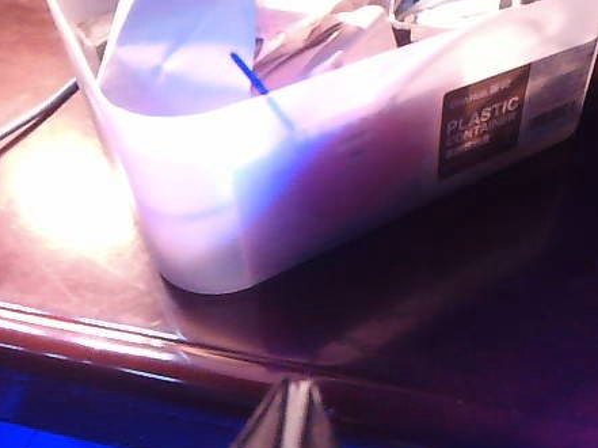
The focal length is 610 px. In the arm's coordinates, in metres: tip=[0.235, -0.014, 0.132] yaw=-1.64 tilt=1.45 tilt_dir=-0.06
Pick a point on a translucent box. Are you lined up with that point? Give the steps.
Translucent box: at (320, 156)
Going straight down, the gripper lands: below the picture
Offset right in the picture ≈ -0.006 m
Offset up in the picture ≈ 0.118 m
Picture right, in the arm's axes = (cos(yaw), sin(yaw)) = (cos(-1.64), sin(-1.64)) = (-0.069, -0.998)
Picture up, in the arm's axes = (-sin(yaw), cos(yaw)) = (0.998, -0.069)
Move = offset right × picture right + offset up × picture up = -0.006 × (-0.069, -0.998) + 0.118 × (0.998, -0.069) = (0.118, -0.002) m
Goal = tip + move = (0.235, -0.014) + (0.118, -0.002) = (0.353, -0.016) m
Length of the move = √(0.118² + (-0.002)²) = 0.118 m
Lined up (within 0.02 m)? 0.118 ≥ 0.02, so no
